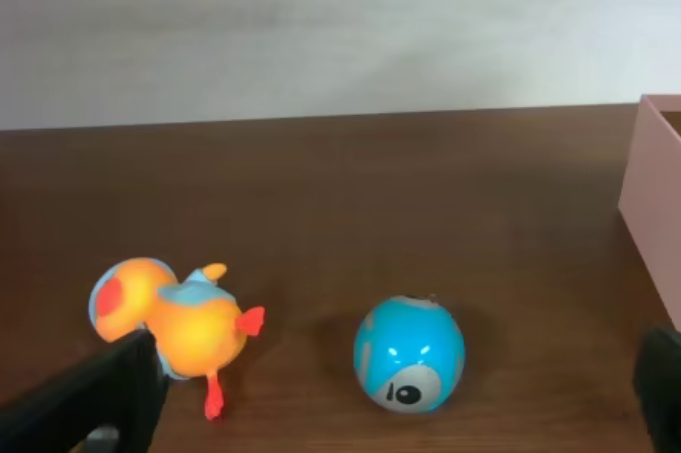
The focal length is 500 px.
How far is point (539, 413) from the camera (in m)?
0.265
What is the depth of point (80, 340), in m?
0.323
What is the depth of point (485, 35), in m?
0.575
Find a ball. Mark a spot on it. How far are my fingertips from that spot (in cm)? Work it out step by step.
Where the fingertips would meet: pixel (399, 354), depth: about 9.5 cm
Ball: pixel (407, 338), depth: about 24.4 cm
Forward = object depth - fingertip depth = 24.4 - 9.5 = 14.9 cm
Right of the fingertips: about 0.3 cm
Down from the fingertips: about 4.5 cm
Distance = sqrt(forward^2 + right^2 + down^2) = sqrt(14.9^2 + 0.3^2 + 4.5^2) = 15.6 cm
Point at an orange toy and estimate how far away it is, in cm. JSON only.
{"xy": [190, 314], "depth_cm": 27.3}
